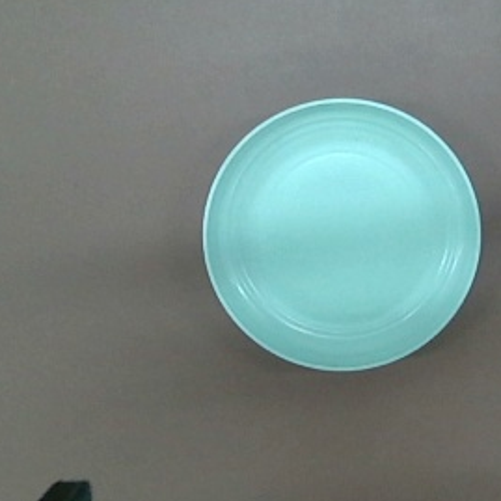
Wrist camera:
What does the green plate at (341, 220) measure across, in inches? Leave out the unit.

7.8

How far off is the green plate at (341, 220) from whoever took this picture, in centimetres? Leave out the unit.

53.7

